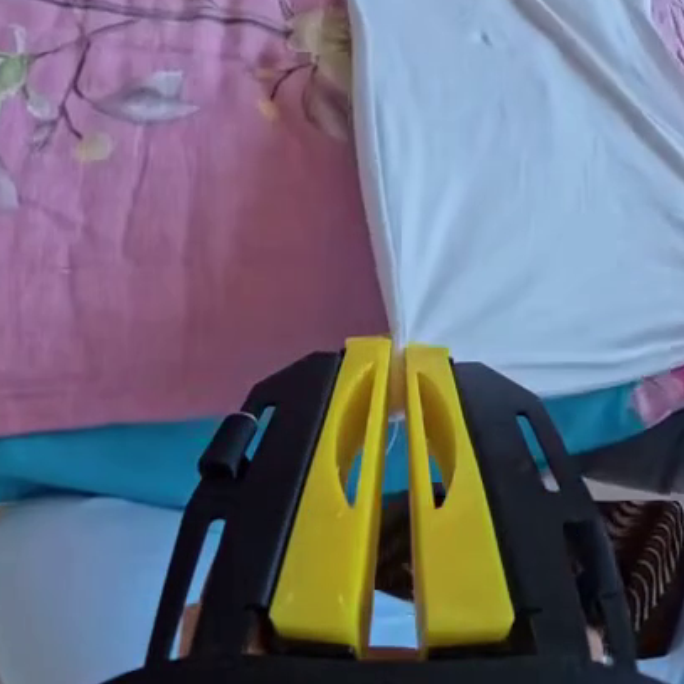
greater camera distance (the spot at (160, 105), the spot at (41, 249)):
the spot at (160, 105)
the spot at (513, 51) distance from viewpoint:
0.347m
camera distance difference the spot at (666, 63) vs the spot at (242, 284):
0.198m
distance between the spot at (513, 51) and the spot at (116, 147):
0.328m
the spot at (362, 34)–the spot at (666, 63) distance:
0.446m
